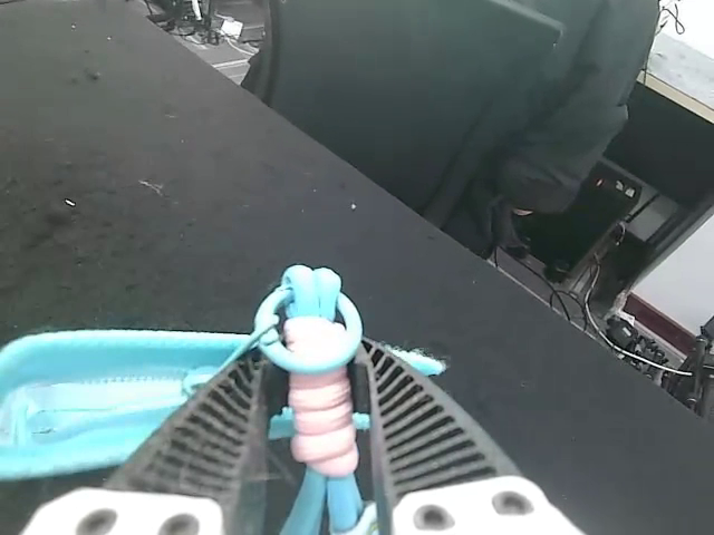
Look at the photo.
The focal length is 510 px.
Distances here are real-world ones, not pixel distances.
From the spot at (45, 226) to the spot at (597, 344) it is 43.6 centimetres.
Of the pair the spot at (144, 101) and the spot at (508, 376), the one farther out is the spot at (144, 101).
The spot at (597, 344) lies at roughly 42.3 centimetres from the camera.
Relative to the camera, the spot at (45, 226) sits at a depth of 36.0 centimetres.
